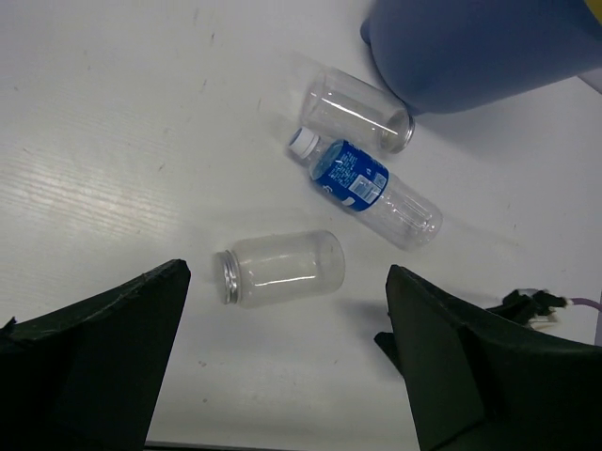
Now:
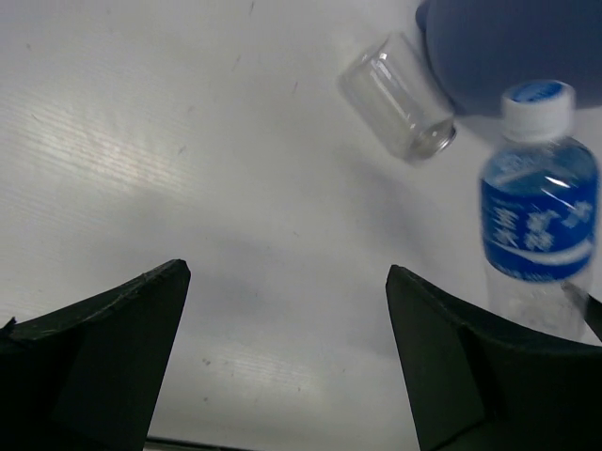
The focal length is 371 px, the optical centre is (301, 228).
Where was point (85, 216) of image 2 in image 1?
[76, 235]
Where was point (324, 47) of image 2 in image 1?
[281, 66]
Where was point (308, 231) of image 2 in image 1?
[286, 232]
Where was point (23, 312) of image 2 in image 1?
hidden
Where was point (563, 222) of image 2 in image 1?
moved
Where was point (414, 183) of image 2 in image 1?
hidden
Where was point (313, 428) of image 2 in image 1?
[313, 422]
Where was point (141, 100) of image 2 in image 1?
[120, 126]
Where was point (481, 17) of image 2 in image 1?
[411, 25]
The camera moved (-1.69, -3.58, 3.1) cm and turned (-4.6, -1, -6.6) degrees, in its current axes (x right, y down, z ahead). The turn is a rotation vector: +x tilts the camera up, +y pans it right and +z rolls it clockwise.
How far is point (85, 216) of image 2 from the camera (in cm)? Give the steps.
In image 1: (76, 235)
Lens distortion: small
Without the rotation = (76, 235) rotated by (4.6, 1, 6.6) degrees = (86, 180)
Shift in y = 180 - 216 = -36 px
Pixels from centre = 180 - 228 = -48 px
Depth = (focal length × move down - pixels from centre × move ahead) / shift = (371 × (-3.58) - (-48) × 3.1) / (-36) = (-1328.18 - (-148.8)) / (-36) = -1179.38 / (-36) = 32.8 cm
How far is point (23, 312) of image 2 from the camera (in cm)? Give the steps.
In image 1: hidden, so can't triangulate
Estimated depth ≈ 30.8 cm
